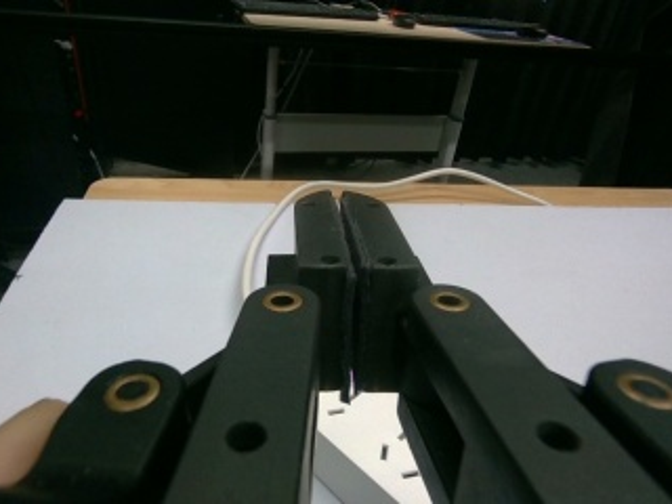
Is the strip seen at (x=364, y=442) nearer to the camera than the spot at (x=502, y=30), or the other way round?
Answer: The strip seen at (x=364, y=442)
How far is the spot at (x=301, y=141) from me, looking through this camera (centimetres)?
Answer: 184.2 cm
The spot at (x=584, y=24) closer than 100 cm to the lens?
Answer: No
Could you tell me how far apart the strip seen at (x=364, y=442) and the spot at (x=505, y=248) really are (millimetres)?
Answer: 296 mm
